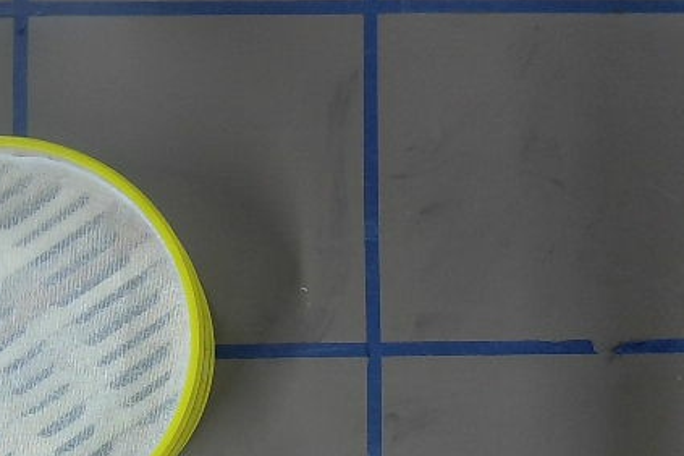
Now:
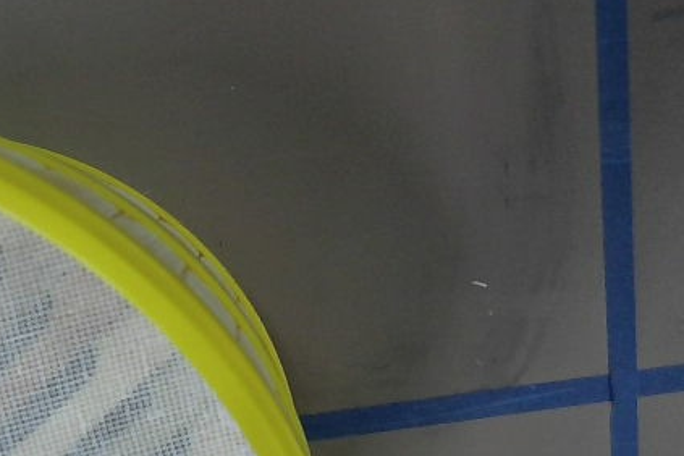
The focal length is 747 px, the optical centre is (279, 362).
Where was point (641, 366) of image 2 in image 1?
[382, 340]
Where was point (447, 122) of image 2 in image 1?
[293, 212]
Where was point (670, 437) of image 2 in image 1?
[397, 380]
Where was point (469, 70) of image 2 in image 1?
[305, 190]
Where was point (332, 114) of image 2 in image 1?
[241, 202]
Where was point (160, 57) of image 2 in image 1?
[167, 169]
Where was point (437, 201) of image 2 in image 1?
[286, 247]
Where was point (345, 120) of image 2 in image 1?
[246, 205]
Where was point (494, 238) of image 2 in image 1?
[312, 268]
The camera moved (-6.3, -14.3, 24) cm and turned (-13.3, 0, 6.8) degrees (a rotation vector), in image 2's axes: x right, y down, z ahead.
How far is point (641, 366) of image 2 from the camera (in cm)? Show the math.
Match in image 1: (382, 340)
Lens distortion: small
Without the rotation = (382, 340) rotated by (13.3, 0, -6.8) degrees = (372, 150)
Shift in x = 372 - 641 = -269 px
Pixels from centre = 372 - 279 = 93 px
Depth = (focal length * move right - pixels from centre * move ahead) / shift = (747 * (-6.3) - 93 * 24) / (-269) = (-4706.1 - 2232) / (-269) = -6938.1 / (-269) = 25.8 cm
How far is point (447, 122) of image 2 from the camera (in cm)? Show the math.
Match in image 1: (293, 212)
Lens distortion: small
Without the rotation = (293, 212) rotated by (13.3, 0, -6.8) degrees = (264, 19)
Shift in x = 264 - 447 = -183 px
Pixels from centre = 264 - 279 = -15 px
Depth = (focal length * move right - pixels from centre * move ahead) / shift = (747 * (-6.3) - (-15) * 24) / (-183) = (-4706.1 - (-360)) / (-183) = -4346.1 / (-183) = 23.7 cm
